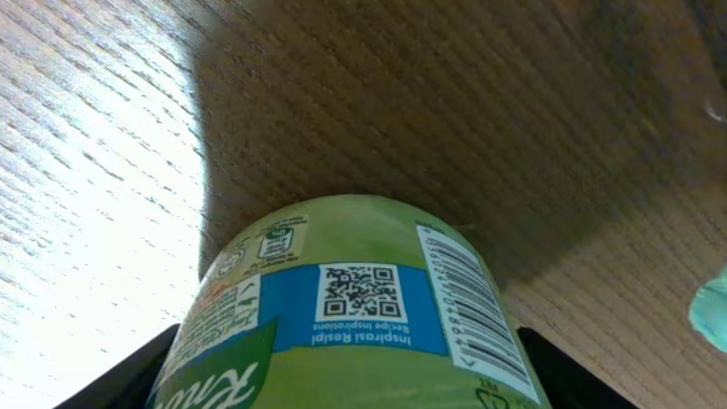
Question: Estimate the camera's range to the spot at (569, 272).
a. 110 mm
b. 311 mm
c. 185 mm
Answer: a. 110 mm

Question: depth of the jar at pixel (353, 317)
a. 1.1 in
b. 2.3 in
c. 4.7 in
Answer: b. 2.3 in

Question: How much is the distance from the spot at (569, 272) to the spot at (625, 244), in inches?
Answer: 0.6 in.

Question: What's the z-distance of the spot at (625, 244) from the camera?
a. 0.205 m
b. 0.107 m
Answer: b. 0.107 m

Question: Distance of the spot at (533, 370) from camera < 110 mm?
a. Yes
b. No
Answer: a. Yes

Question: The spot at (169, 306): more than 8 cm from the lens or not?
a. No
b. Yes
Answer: b. Yes

